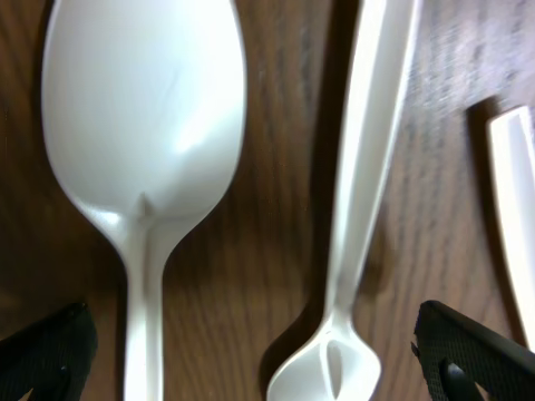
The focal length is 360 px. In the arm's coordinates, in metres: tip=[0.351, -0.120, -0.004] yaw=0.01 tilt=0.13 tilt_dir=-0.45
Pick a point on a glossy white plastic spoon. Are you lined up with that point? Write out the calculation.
Glossy white plastic spoon: at (521, 199)
Going straight down, the gripper lands at: (244, 308)
Offset right in the image ≈ 0.071 m
Offset up in the image ≈ 0.031 m
Image right, in the arm's axes = (cos(yaw), sin(yaw)) = (cos(0.01), sin(0.01)) = (1.000, 0.010)
Image up, in the arm's axes = (-sin(yaw), cos(yaw)) = (-0.010, 1.000)
Move = offset right · image right + offset up · image up = 0.071 · (1.000, 0.010) + 0.031 · (-0.010, 1.000) = (0.071, 0.032) m
Goal = tip + move = (0.351, -0.120) + (0.071, 0.032) = (0.422, -0.088) m
Distance to move = √(0.071² + 0.032²) = 0.078 m
Lined up (within 0.02 m)? 0.078 ≥ 0.02, so no
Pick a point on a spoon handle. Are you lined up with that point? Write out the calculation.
Spoon handle: at (387, 23)
Going straight down, the gripper lands at: (244, 308)
Offset right in the image ≈ 0.027 m
Offset up in the image ≈ 0.073 m
Image right, in the arm's axes = (cos(yaw), sin(yaw)) = (cos(0.01), sin(0.01)) = (1.000, 0.010)
Image up, in the arm's axes = (-sin(yaw), cos(yaw)) = (-0.010, 1.000)
Move = offset right · image right + offset up · image up = 0.027 · (1.000, 0.010) + 0.073 · (-0.010, 1.000) = (0.026, 0.073) m
Goal = tip + move = (0.351, -0.120) + (0.026, 0.073) = (0.377, -0.047) m
Distance to move = √(0.026² + 0.073²) = 0.077 m
Lined up (within 0.02 m)? 0.077 ≥ 0.02, so no
